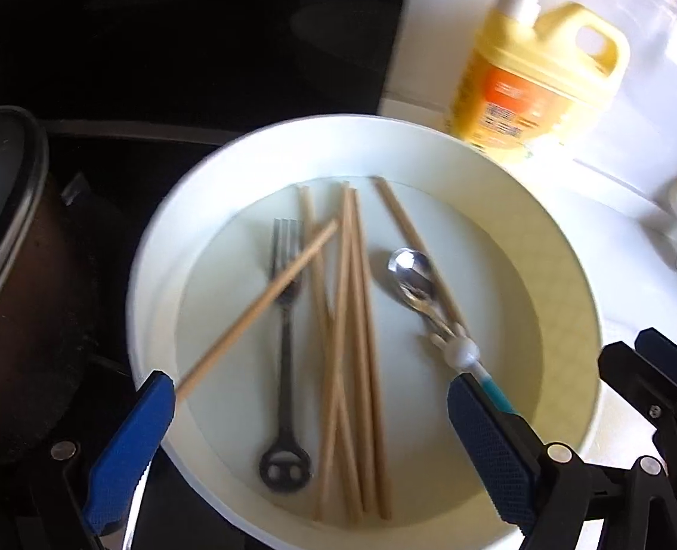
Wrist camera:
Input: Can you see the white bowl?
Output: Yes.
Input: Depth estimate for the yellow detergent bottle, please. If it isn't there, say "null".
Output: Somewhere near 233 mm.
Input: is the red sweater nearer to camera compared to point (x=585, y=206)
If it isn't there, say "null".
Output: null
